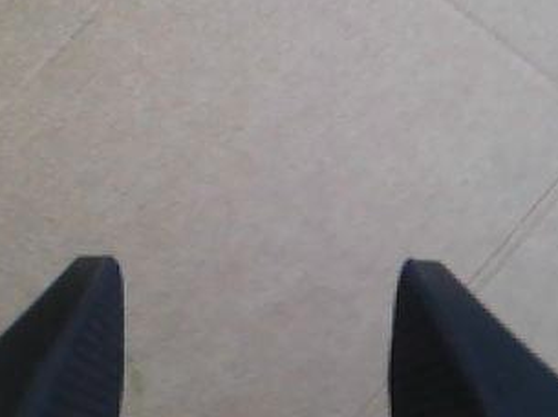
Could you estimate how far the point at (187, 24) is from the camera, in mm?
Approximately 271 millimeters.
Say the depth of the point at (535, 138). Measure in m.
It's about 0.258 meters away.
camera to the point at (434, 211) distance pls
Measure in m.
About 0.257 meters.
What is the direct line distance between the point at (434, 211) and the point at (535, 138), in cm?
That's roughly 3.5 centimeters.
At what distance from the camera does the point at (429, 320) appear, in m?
The depth is 0.104 meters.
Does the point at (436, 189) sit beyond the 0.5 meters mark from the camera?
no
